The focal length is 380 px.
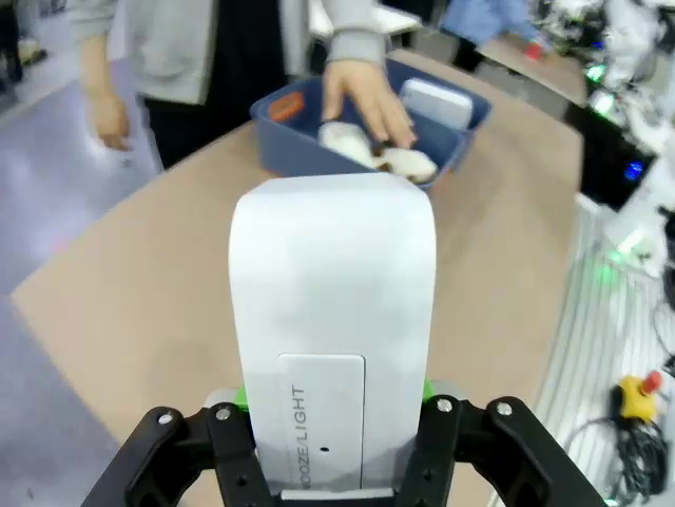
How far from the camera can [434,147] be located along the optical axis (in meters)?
0.600

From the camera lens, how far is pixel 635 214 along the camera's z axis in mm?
763

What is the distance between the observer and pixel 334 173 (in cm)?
49.7

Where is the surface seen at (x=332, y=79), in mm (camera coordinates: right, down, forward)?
(-7, -266, 526)

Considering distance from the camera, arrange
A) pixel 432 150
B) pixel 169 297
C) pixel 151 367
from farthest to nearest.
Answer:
pixel 432 150
pixel 169 297
pixel 151 367

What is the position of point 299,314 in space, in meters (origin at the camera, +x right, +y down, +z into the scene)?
(-0.008, 0.012, 0.084)

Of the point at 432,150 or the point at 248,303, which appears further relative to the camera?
the point at 432,150

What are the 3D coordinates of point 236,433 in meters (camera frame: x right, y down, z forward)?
(-0.027, 0.047, 0.094)

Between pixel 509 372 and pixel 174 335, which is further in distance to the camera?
pixel 509 372

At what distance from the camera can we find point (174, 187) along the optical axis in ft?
1.710

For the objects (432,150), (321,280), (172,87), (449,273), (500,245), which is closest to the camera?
(321,280)

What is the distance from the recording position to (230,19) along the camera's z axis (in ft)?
1.931

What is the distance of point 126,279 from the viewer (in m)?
0.414

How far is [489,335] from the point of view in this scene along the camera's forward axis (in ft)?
1.465

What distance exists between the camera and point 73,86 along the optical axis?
85.58 inches

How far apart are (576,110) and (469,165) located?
4.976 ft

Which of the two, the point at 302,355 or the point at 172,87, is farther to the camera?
the point at 172,87

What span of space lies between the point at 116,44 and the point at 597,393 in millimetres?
3661

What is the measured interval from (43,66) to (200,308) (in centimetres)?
344.5

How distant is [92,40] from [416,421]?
0.795m

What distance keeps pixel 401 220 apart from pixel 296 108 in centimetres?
58.3

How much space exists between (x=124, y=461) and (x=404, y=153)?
554 millimetres

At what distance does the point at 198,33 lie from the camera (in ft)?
1.903
